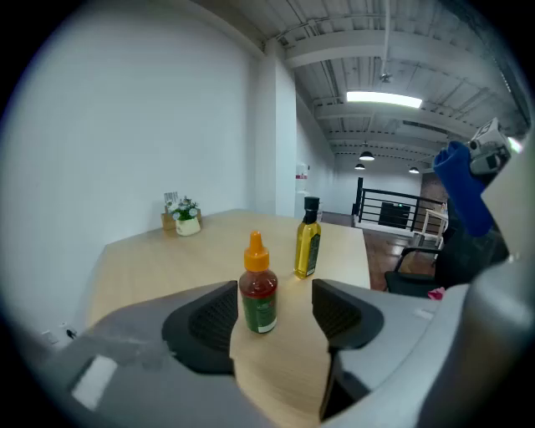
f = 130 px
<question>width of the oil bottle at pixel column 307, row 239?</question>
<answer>51 millimetres</answer>
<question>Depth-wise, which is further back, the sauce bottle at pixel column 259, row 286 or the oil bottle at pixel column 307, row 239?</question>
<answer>the oil bottle</answer>
